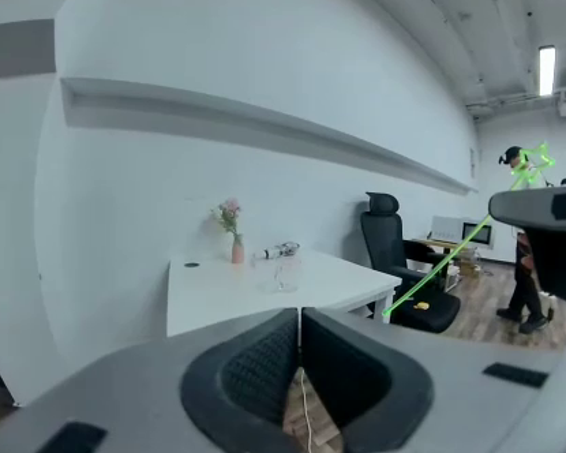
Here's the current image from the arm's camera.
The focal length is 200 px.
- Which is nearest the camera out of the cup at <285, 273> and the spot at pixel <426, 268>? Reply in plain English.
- The cup at <285, 273>, by the look of it.
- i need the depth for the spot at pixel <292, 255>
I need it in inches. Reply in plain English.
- About 44.3 inches.
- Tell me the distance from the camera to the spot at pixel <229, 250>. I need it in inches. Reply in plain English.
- Estimated at 41.3 inches.
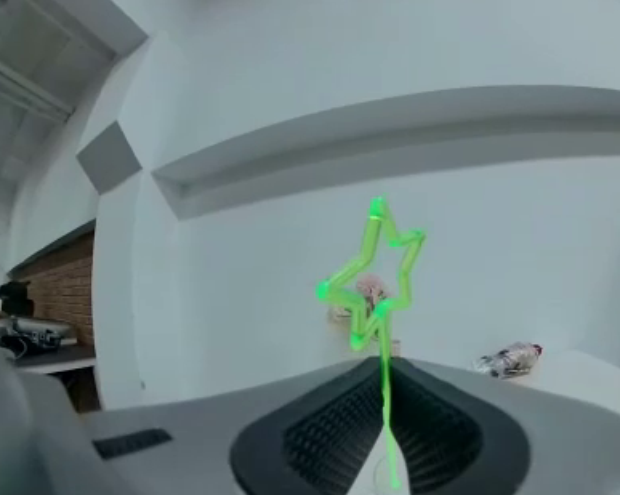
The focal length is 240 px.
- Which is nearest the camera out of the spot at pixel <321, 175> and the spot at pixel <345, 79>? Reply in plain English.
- The spot at pixel <345, 79>, by the look of it.
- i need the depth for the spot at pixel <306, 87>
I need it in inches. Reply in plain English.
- About 25.6 inches.
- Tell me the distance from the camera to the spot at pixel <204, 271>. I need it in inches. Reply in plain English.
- Estimated at 35.9 inches.
